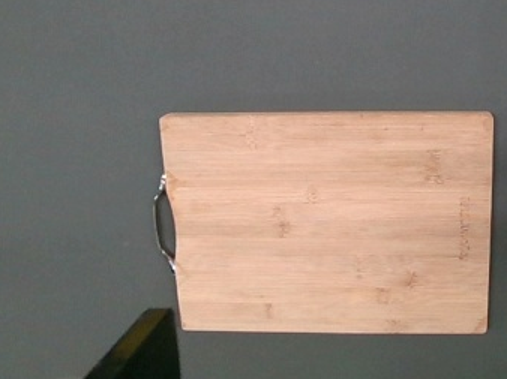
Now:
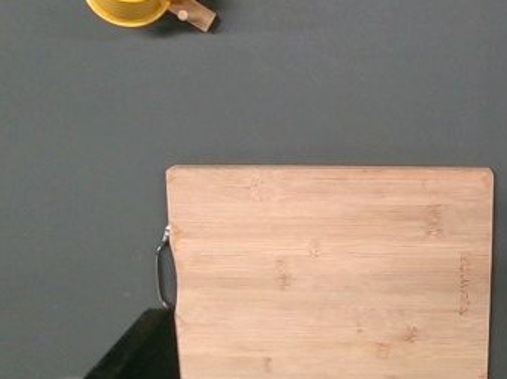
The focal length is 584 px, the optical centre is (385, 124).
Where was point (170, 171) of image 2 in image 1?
[163, 119]
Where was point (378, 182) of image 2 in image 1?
[376, 127]
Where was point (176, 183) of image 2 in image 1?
[170, 131]
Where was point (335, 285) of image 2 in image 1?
[334, 231]
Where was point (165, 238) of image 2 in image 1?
[162, 187]
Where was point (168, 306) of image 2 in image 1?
[168, 257]
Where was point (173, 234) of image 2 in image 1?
[169, 183]
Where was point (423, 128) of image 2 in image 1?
[421, 71]
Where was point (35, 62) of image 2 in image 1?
[19, 9]
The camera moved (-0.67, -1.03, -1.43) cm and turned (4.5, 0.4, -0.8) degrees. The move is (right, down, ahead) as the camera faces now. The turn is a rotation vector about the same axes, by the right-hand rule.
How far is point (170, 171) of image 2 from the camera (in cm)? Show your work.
In image 1: (163, 119)
Lens distortion: small
Corrected for the turn = (163, 119) rotated by (-4.5, -0.4, 0.8) degrees = (158, 162)
Parallax in x = 158 - 170 = -12 px
Pixels from centre = 158 - 385 = -227 px
Depth = (focal length * move right - pixels from centre * move ahead) / parallax = (584 * (-0.67) - (-227) * (-1.43)) / (-12) = (-391.28 - 324.61) / (-12) = -715.89 / (-12) = 59.7 cm
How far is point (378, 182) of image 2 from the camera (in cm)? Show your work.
In image 1: (376, 127)
Lens distortion: small
Corrected for the turn = (376, 127) rotated by (-4.5, -0.4, 0.8) degrees = (372, 173)
Parallax in y = 173 - 182 = -9 px, too small to triangulate
Depth by eye ~ 58.7 cm
